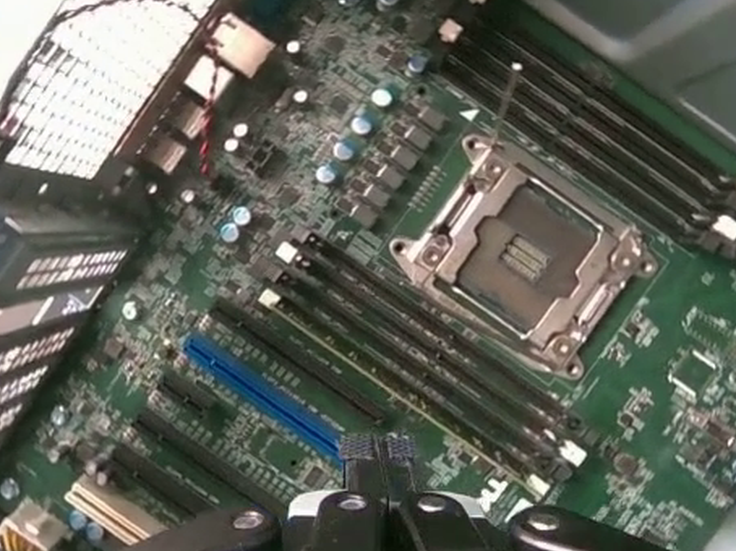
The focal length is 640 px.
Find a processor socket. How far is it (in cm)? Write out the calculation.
Location: (521, 256)
Edges: (446, 203), (603, 312)
Size in pixels = √((603 − 446)² + (312 − 203)²) = 191 px
Actual size ≈ 8.4 cm
Distance = focal length × actual size / size in pixels = 640 × 8.4 / 191 = 28.1 cm
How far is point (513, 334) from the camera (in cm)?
28.4
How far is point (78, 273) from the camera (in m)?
0.238
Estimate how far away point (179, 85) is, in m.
0.264
